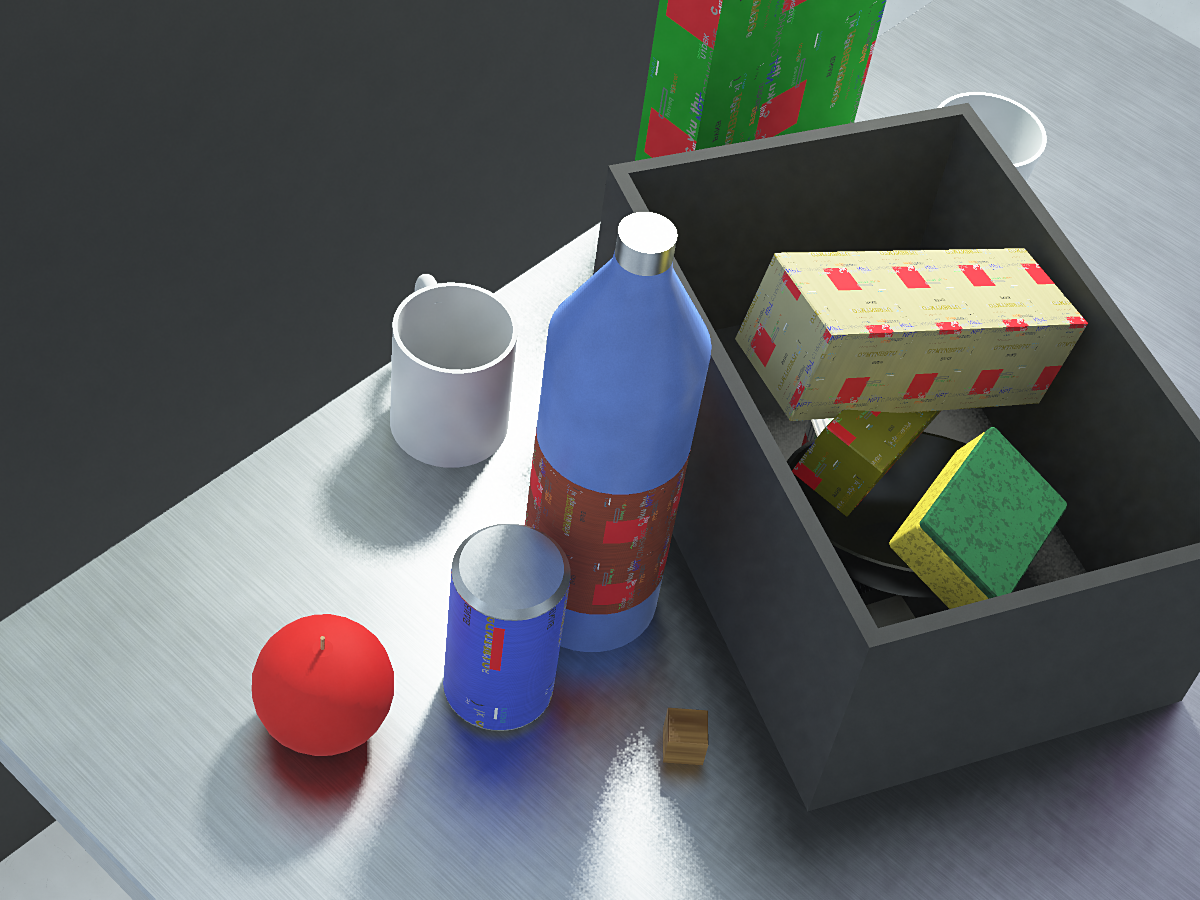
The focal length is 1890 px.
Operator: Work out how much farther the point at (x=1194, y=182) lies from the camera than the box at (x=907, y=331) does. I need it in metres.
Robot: Close to 0.418 m.
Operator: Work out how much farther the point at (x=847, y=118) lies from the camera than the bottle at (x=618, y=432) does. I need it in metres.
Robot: Close to 0.472 m.
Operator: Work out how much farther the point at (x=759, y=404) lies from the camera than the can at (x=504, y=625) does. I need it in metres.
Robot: Close to 0.272 m.
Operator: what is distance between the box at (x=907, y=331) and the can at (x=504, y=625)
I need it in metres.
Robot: Looks like 0.288 m.
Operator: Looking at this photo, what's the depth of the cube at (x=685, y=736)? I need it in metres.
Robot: Looks like 1.096 m.
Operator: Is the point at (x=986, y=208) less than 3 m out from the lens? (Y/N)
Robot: Y
